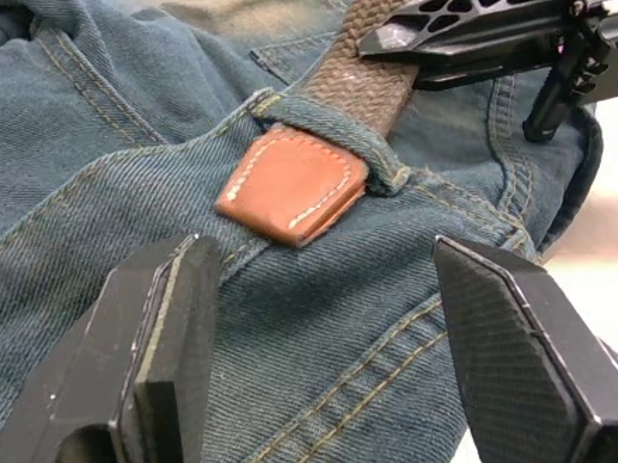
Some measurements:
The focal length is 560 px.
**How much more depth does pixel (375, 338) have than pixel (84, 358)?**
About 0.065 m.

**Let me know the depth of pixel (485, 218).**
About 0.140 m.

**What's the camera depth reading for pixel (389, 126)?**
About 0.169 m.

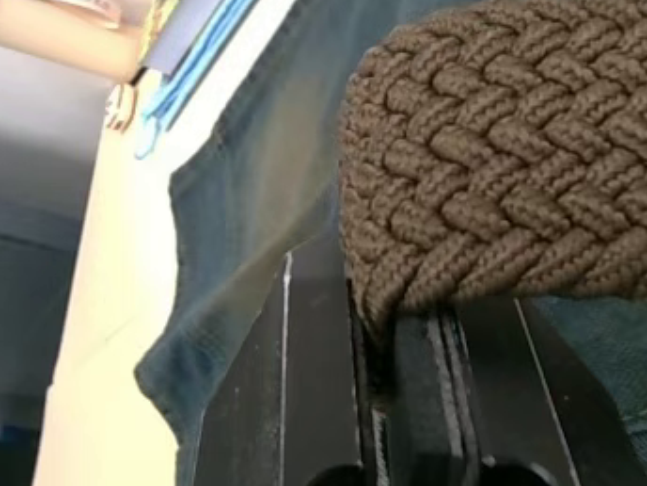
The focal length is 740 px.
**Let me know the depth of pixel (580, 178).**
About 0.065 m.

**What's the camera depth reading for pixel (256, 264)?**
About 0.382 m.

